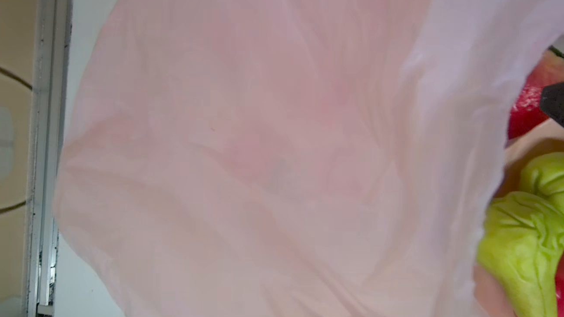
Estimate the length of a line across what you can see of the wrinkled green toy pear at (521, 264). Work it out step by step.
Actual size ~ 7.8 cm
Edges: (513, 306), (535, 195)
Size in the image = sqrt((535 - 513)**2 + (306 - 195)**2) = 113 px
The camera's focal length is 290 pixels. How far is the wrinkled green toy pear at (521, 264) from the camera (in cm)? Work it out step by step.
Distance from the camera = focal length * actual size / size in the image = 290 * 7.8 / 113 = 20.0 cm
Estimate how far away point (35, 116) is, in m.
0.323
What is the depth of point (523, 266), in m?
0.203
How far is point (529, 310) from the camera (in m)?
0.208
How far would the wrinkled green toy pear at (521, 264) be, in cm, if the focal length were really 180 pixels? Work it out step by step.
Distance from the camera = focal length * actual size / size in the image = 180 * 7.8 / 113 = 12.4 cm
